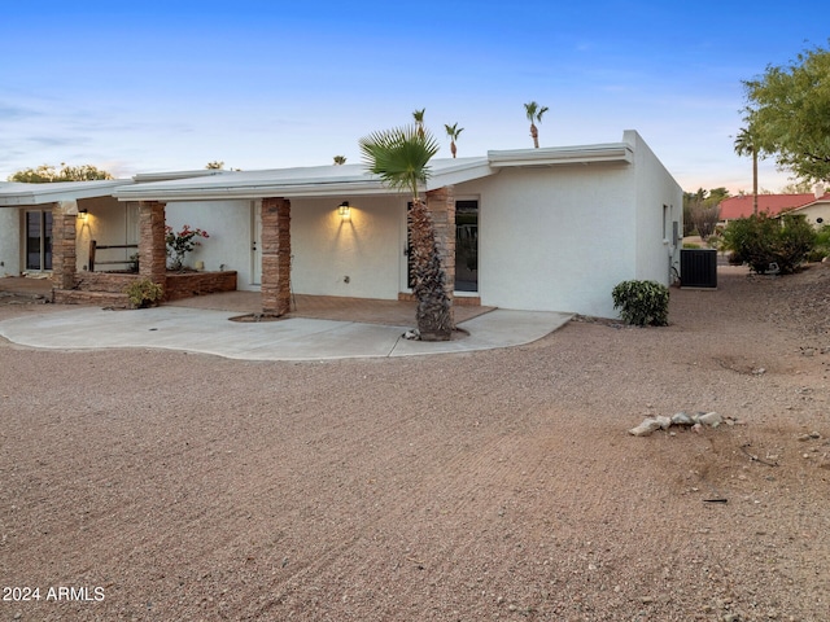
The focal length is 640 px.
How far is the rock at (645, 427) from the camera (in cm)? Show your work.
Edge pixels: (632, 436), (657, 418)
Real size: about 25.0 cm
Size in the image = sqrt((657 - 632)^2 + (436 - 418)^2) = 31 px
Depth = focal length * real size / size in the image = 640 * 25.0 / 31 = 516.1 cm
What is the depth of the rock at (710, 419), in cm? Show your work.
Edge pixels: (698, 419), (723, 419)
Real size: about 20.9 cm
Size in the image = 723 - 698 = 25 px
Depth = focal length * real size / size in the image = 640 * 20.9 / 25 = 535.0 cm
